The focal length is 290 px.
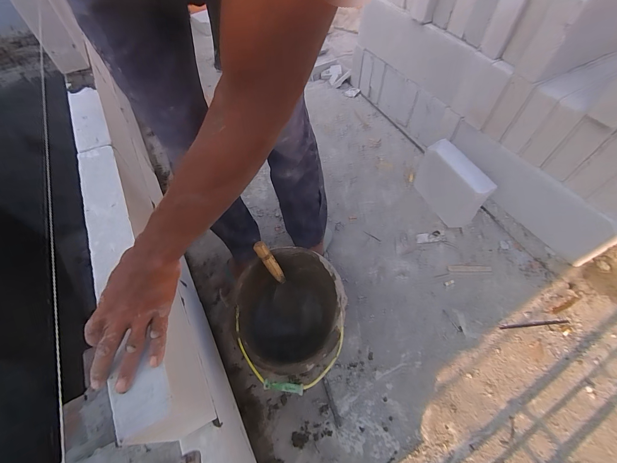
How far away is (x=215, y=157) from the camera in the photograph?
26.8cm

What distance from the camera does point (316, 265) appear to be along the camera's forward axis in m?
0.753

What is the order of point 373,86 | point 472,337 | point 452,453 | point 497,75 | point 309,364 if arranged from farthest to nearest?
point 373,86 → point 497,75 → point 472,337 → point 452,453 → point 309,364

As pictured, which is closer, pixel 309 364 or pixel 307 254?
pixel 309 364

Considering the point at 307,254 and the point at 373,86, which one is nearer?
the point at 307,254

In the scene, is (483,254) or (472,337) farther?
(483,254)

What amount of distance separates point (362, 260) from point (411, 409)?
0.429 metres

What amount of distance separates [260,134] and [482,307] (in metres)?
0.869

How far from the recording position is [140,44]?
43.0 cm

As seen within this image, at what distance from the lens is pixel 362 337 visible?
0.811 metres

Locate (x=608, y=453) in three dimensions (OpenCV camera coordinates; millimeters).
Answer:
(667, 495, 637)

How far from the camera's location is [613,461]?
628mm

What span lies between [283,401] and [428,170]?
896 mm

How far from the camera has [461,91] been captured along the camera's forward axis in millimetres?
1009

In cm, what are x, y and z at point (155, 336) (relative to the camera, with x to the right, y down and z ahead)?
(-21.1, 14.4, 39.3)

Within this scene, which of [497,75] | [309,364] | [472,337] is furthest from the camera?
[497,75]

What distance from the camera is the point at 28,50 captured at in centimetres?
186.0

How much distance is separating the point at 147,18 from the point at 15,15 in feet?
7.575

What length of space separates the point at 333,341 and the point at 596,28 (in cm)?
113.0

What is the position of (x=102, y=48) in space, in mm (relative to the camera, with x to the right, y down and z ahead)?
(-311, -276, 432)

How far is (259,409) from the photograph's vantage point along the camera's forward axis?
72.4 cm

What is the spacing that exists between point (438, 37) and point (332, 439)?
1304 mm

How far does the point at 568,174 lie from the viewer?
33.03 inches
